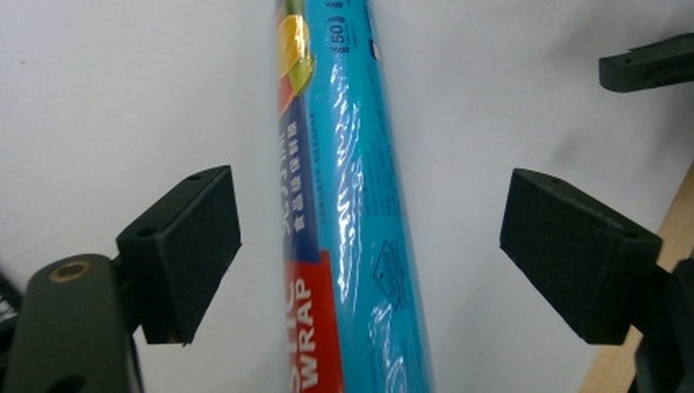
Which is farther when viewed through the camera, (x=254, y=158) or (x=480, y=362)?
(x=254, y=158)

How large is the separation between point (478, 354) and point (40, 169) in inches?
10.30

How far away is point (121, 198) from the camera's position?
0.198 m

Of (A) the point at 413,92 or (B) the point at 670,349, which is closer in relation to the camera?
(B) the point at 670,349

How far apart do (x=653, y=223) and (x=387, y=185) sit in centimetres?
17.5

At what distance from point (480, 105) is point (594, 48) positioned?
102 millimetres

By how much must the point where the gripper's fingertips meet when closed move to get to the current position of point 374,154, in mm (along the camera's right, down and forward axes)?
(7, -13, 44)

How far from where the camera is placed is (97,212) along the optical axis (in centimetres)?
19.5

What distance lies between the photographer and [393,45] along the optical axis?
23.9 cm

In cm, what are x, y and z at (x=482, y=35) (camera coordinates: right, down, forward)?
(9.4, -11.3, 24.6)

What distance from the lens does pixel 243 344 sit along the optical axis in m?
0.176

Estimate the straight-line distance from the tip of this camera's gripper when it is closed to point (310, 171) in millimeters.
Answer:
46

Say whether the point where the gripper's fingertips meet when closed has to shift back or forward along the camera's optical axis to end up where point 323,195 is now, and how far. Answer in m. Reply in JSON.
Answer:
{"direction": "forward", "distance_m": 0.036}

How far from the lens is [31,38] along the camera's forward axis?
0.230 m

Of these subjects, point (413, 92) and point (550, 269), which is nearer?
point (550, 269)

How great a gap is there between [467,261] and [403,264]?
0.069 metres

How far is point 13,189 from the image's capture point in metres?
0.197

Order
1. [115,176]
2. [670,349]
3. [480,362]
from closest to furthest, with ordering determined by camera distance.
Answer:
[670,349] < [480,362] < [115,176]

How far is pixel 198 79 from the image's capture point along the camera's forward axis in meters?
0.224

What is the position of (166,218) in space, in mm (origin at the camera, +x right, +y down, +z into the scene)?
(-38, 5, 73)

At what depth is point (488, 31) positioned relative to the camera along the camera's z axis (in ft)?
0.812

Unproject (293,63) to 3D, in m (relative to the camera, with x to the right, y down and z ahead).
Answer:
(-0.025, -0.064, 0.169)

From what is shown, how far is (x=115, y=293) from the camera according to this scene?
2.40 inches

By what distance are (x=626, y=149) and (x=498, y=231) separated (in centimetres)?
10.5

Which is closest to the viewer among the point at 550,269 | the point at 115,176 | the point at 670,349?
the point at 670,349

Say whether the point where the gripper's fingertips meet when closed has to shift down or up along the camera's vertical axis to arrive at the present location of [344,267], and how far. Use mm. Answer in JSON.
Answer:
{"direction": "down", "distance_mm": 31}

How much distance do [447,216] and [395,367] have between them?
100mm
